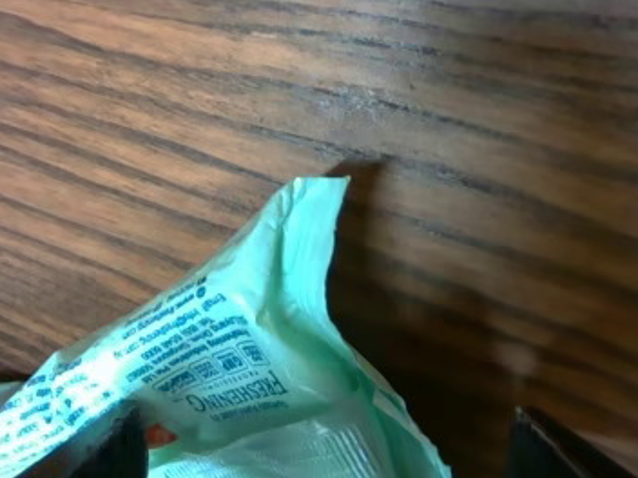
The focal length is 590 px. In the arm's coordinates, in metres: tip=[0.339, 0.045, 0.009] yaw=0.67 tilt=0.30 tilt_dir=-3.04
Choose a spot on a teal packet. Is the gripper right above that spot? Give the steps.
Teal packet: pixel (298, 466)
Spot straight below the gripper: (322, 434)
Offset right in the picture: about -0.004 m
Offset up in the picture: about -0.006 m
Picture right, in the arm's axes = (cos(yaw), sin(yaw)) = (cos(0.67), sin(0.67)) = (0.784, 0.621)
Picture up, in the arm's axes = (-sin(yaw), cos(yaw)) = (-0.621, 0.784)
Move = offset right * picture right + offset up * picture up = -0.004 * (0.784, 0.621) + (-0.006) * (-0.621, 0.784) = (0.001, -0.007) m
Goal = tip + move = (0.339, 0.045) + (0.001, -0.007) = (0.340, 0.038) m
Length of the move = sqrt(0.001^2 + (-0.007)^2) = 0.007 m
Lined up (within 0.02 m)? 0.007 < 0.02, so yes
